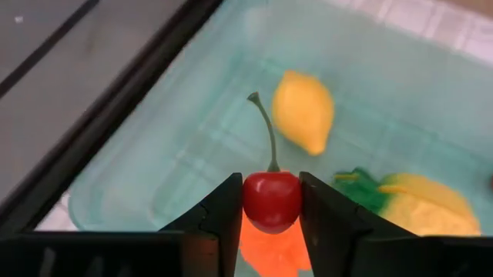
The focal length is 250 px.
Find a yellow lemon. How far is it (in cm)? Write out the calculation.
Pixel: (302, 101)
Opposite edges: (293, 141), (313, 77)
Apparent size = sqrt((313 - 293)**2 + (141 - 77)**2) = 67 px
Actual size ~ 4.8 cm
Distance = focal length * actual size / apparent size = 250 * 4.8 / 67 = 17.9 cm
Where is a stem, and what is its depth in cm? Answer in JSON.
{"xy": [254, 98], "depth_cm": 21.2}
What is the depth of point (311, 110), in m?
0.164
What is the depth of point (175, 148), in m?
0.198
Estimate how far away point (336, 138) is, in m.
0.198
